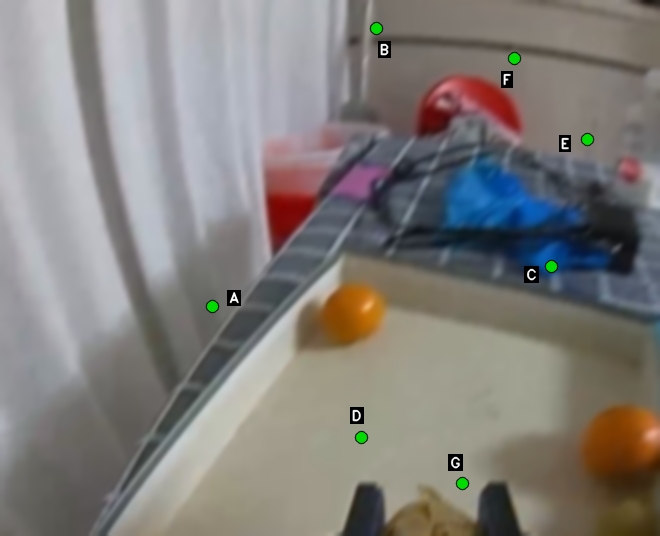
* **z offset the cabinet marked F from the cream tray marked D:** 4 ft
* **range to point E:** 5 ft
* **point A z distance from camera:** 3 ft
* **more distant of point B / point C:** Point B
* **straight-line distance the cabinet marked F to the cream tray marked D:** 5 ft
